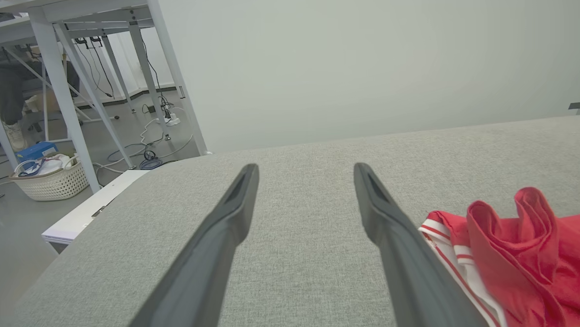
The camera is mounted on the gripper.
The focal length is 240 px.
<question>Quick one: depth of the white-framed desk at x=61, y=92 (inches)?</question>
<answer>I'd estimate 32.9 in.</answer>
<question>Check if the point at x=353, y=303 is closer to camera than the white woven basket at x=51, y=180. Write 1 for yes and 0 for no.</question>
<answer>1</answer>
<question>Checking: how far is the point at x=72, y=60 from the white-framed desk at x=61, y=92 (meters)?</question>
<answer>The distance is about 0.327 m.</answer>
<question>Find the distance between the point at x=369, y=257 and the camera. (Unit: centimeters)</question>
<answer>That's 23.5 cm.</answer>
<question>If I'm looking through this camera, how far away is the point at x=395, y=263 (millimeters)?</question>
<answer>That's 68 mm.</answer>
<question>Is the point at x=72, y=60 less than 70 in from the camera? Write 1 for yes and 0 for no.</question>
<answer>1</answer>
